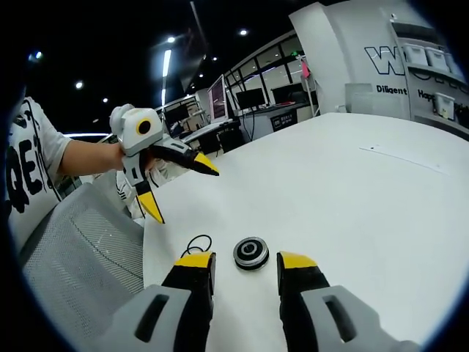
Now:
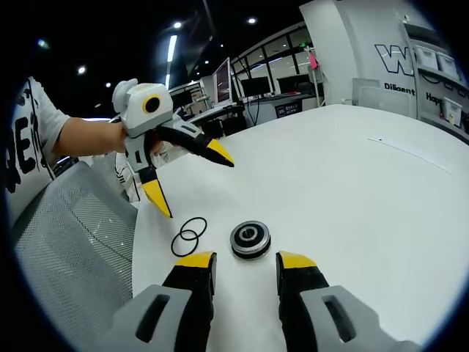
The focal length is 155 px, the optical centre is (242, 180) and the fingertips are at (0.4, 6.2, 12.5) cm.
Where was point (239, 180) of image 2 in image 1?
[237, 196]
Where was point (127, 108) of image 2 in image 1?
[123, 131]
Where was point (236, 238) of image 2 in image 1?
[238, 253]
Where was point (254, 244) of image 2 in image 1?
[254, 257]
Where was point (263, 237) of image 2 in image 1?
[262, 251]
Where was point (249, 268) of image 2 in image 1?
[251, 278]
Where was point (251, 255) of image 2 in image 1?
[252, 266]
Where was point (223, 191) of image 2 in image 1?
[224, 207]
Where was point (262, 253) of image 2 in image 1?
[262, 264]
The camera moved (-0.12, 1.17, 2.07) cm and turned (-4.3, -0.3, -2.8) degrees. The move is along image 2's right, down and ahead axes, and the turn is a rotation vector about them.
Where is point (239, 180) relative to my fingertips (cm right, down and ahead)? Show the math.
Match in image 1: (237, 196)
Lens distortion: small
Without the rotation = (237, 196) rotated by (4.3, 0.3, 2.8) degrees = (237, 184)
Parallax in y = 184 - 180 = 4 px, too small to triangulate
Depth by eye ≈ 29.1 cm
Right of the camera = (x - centre x) × depth / focal length = (239 - 242) × 29.1 / 155 = -0.6 cm
Down from the camera = (y - centre y) × depth / focal length = (180 - 180) × 29.1 / 155 = 0.0 cm
From the fingertips = (right, down, depth) - fingertips = (-0.6, 0.0, 29.1) - (0.4, 6.2, 12.5) = (-1.0, -6.2, 16.6) cm
Would the fingertips close on that exact spot? no
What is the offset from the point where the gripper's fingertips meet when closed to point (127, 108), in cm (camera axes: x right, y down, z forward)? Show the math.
Match in image 1: (123, 131)
Lens distortion: too large to triangulate
Depth by eye ≈ 14.6 cm
Right of the camera ≈ -15.1 cm
Down from the camera ≈ -9.4 cm
From the fingertips = (right, down, depth) - fingertips = (-15.1, -9.4, 14.6) - (0.4, 6.2, 12.5) = (-15.5, -15.6, 2.1) cm
Would the fingertips close on that exact spot? no
